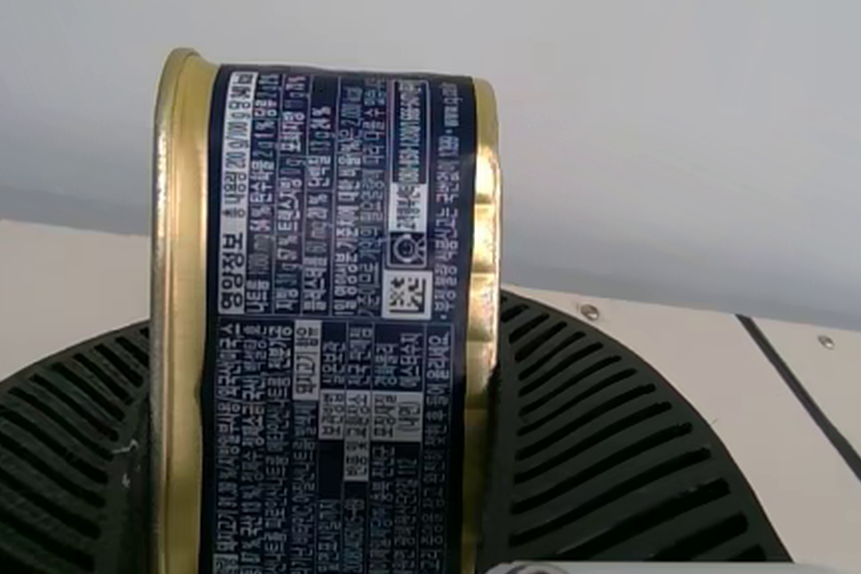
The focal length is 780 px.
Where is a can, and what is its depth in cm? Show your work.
Position in the image: (327, 229)
Edges: (152, 356), (493, 362)
Size in pixels = √((493 − 152)² + (362 − 356)²) = 341 px
Actual size ≈ 4.6 cm
Depth = focal length × actual size / size in pixels = 780 × 4.6 / 341 = 10.5 cm
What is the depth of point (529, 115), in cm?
48.1
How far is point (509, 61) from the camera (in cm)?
44.9
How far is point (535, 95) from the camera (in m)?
0.47
